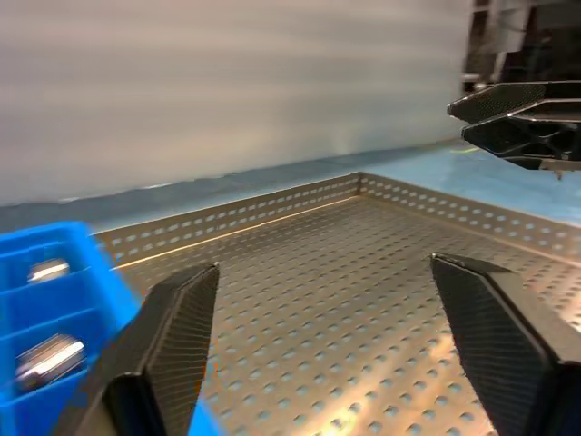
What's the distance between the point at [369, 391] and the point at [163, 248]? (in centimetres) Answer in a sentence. A string stretched from the point at [369, 391] to the point at [163, 248] would measure 25.4cm.
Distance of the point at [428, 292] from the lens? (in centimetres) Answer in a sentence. The distance from the camera to the point at [428, 292] is 31.5cm.
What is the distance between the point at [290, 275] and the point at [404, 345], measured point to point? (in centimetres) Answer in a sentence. The vector from the point at [290, 275] to the point at [404, 345] has a length of 12.3cm.
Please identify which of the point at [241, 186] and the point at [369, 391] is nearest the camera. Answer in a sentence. Of the point at [241, 186] and the point at [369, 391], the lower depth value goes to the point at [369, 391].
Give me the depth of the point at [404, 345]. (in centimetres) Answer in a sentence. Measured from the camera, the point at [404, 345] is 25.3cm away.
